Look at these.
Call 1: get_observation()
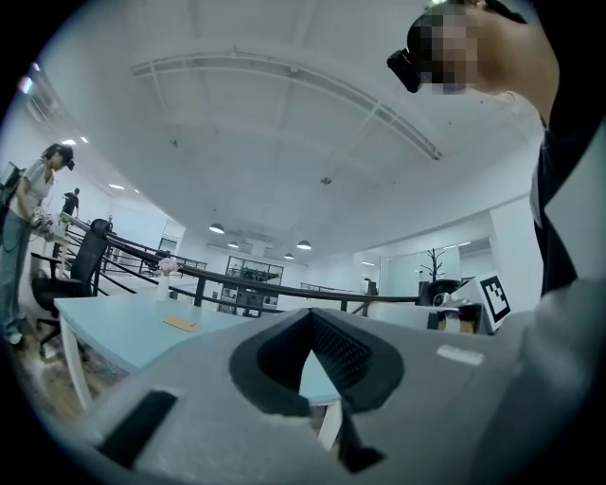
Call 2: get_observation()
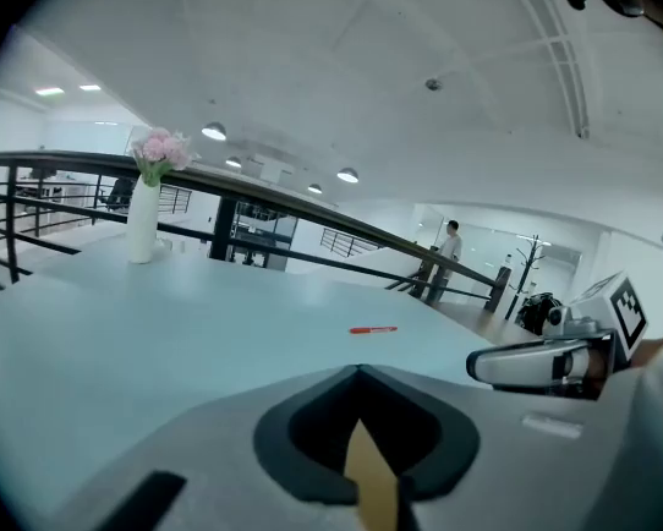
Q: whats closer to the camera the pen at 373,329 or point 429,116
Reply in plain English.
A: The pen at 373,329.
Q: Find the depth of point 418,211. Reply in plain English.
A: 4.32 meters or so.
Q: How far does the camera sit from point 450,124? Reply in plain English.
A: I'd say 2.63 meters.
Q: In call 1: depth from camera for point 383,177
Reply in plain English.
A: It's about 3.27 meters away.
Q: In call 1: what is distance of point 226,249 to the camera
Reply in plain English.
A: Maybe 6.61 meters.
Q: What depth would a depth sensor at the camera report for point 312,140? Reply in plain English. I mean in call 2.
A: 4.57 meters.
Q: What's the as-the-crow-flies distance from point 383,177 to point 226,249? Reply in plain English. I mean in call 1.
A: That's roughly 7.12 meters.
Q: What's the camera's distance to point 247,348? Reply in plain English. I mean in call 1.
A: Point 247,348 sits about 0.06 meters away.
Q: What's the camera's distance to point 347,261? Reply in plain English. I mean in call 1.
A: I'd say 5.02 meters.
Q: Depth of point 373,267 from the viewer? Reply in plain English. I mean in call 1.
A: It's roughly 5.23 meters from the lens.
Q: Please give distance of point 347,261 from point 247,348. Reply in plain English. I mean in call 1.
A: Best guess: 5.24 meters.
